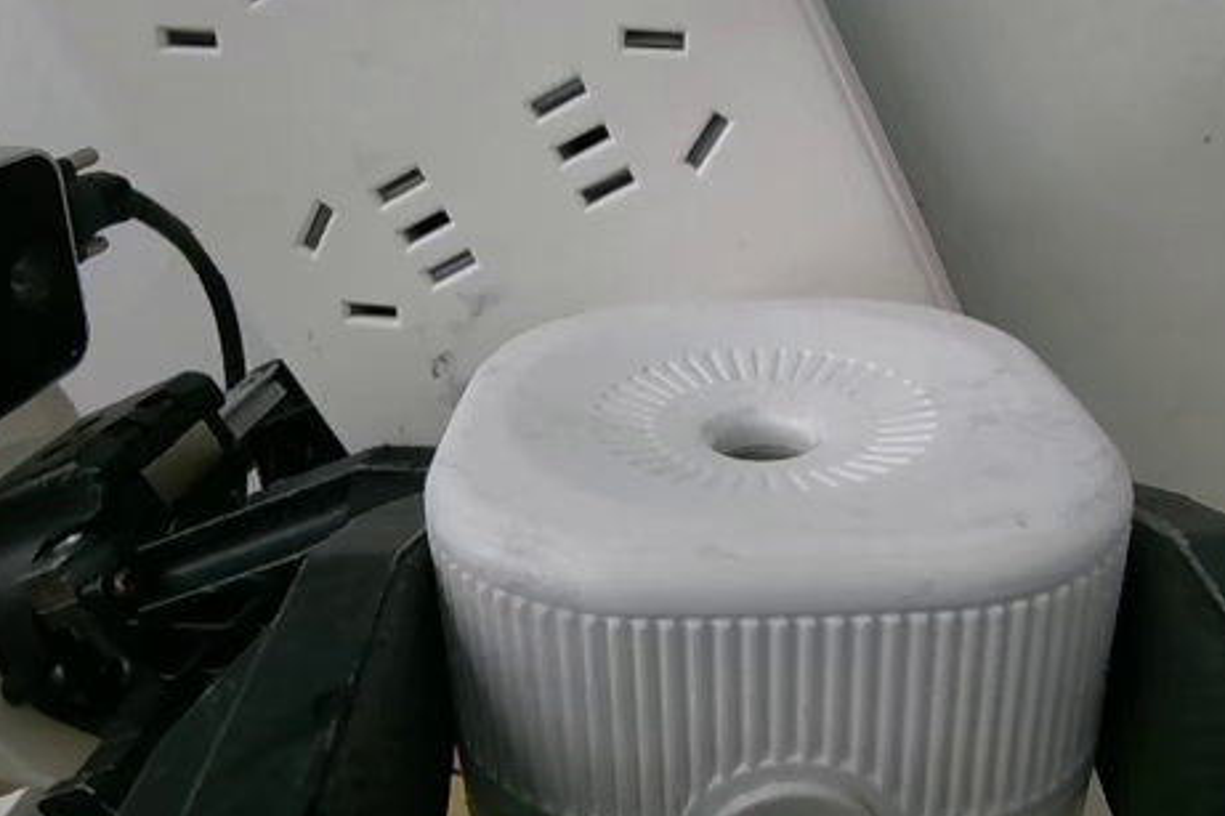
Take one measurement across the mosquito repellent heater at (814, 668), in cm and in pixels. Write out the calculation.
Actual size ~ 4.9 cm
Opposite edges: (453, 668), (1106, 668)
Size in the image = 1106 - 453 = 653 px
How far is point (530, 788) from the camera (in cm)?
7.7
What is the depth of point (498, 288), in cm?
15.3
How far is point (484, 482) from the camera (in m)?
0.078
